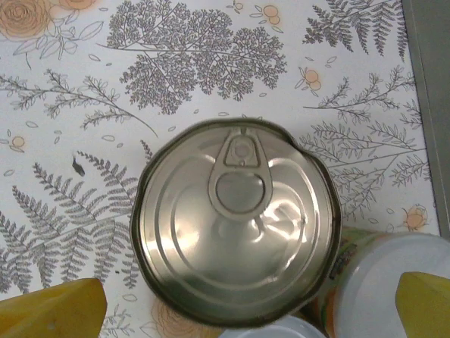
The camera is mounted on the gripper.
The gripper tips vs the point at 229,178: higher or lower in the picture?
Lower.

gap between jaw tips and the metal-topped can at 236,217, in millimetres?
About 25 millimetres.

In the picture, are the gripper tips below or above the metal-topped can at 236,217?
Below.

